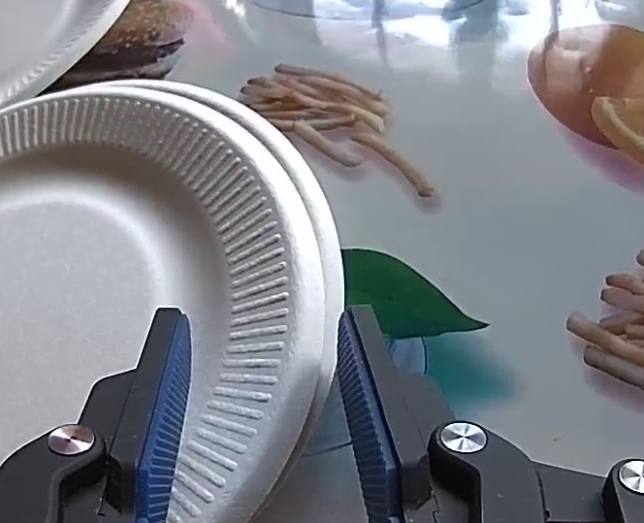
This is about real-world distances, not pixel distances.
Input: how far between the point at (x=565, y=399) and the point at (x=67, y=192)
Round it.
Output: 0.16 m
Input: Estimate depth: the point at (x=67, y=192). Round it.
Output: 0.18 m
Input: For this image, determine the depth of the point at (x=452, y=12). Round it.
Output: 0.21 m
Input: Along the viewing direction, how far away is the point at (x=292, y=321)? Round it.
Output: 0.14 m
